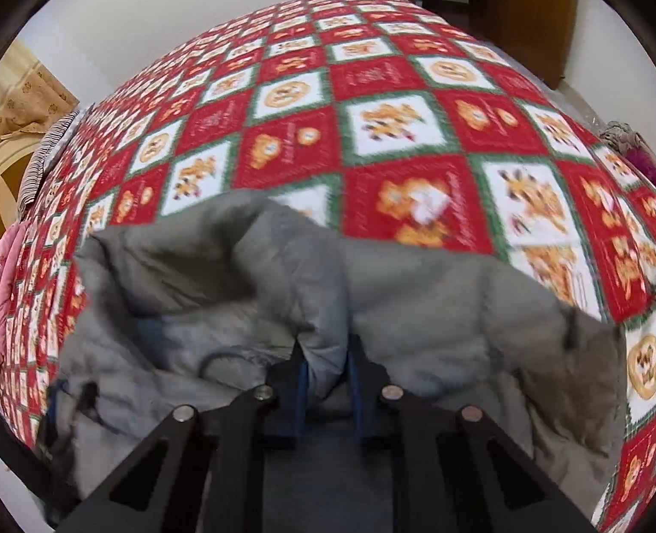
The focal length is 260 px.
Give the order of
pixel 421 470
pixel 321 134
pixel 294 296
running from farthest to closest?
pixel 321 134
pixel 294 296
pixel 421 470

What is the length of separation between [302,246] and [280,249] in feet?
0.033

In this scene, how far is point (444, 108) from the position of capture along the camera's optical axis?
192 mm

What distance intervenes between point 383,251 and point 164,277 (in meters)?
0.130

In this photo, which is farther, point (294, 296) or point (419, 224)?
point (419, 224)

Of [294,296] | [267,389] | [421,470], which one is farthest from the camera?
[294,296]

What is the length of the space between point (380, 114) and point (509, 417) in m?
0.238

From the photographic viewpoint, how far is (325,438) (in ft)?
0.316

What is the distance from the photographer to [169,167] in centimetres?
24.7

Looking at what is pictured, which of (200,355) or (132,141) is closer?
(200,355)

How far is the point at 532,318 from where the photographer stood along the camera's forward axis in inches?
3.74

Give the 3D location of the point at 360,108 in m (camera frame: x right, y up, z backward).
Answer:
(0.030, 0.147, -0.211)

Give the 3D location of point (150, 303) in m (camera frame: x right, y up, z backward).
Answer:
(-0.116, -0.023, -0.142)

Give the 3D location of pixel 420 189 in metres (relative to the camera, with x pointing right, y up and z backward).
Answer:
(0.063, 0.053, -0.166)

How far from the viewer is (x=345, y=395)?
0.333 feet

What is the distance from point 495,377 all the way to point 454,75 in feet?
0.984

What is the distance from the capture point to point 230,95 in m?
0.279

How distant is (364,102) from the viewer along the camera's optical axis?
21.3 cm

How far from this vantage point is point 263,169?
0.206m

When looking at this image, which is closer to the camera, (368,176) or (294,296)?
(294,296)

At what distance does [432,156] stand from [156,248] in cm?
19.7

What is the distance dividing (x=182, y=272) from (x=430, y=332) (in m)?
0.137

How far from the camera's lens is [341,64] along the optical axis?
0.255m
